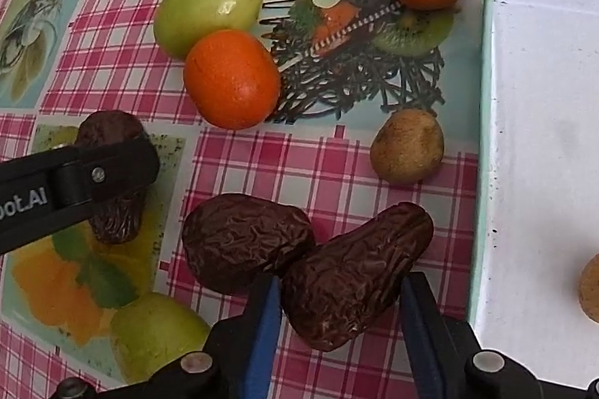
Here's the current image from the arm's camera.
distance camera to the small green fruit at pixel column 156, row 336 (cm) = 12.1
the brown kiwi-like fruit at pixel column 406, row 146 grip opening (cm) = 2.5
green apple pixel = column 208, row 5
